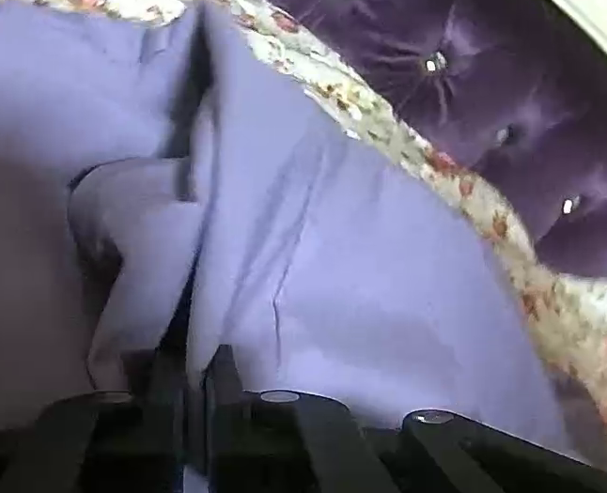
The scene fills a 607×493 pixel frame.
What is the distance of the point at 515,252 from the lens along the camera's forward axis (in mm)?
546

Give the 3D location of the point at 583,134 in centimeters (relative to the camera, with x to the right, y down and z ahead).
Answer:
(24.9, -9.3, 57.7)

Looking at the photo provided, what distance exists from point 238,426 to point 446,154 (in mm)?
493

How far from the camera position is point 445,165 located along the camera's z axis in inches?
21.51

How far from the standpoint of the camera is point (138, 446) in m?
0.095

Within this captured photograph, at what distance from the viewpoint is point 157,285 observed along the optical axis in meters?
0.142

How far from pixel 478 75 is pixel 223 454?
51.0 centimetres

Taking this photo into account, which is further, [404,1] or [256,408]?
[404,1]

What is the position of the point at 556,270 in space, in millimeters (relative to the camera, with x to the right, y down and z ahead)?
(241, 25, 635)

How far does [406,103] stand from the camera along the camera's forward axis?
1.850 ft

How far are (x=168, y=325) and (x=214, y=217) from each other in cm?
2.7

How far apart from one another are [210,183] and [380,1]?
1.377ft

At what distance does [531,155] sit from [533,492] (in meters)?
0.540

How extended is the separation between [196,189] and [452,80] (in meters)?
0.443

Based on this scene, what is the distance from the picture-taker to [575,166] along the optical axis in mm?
590

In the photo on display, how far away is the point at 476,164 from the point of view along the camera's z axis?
1.932 feet

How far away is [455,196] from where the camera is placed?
52.5 centimetres

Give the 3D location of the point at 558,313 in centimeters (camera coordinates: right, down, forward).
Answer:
(20.7, 5.5, 54.0)

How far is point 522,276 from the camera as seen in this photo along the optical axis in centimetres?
52.1
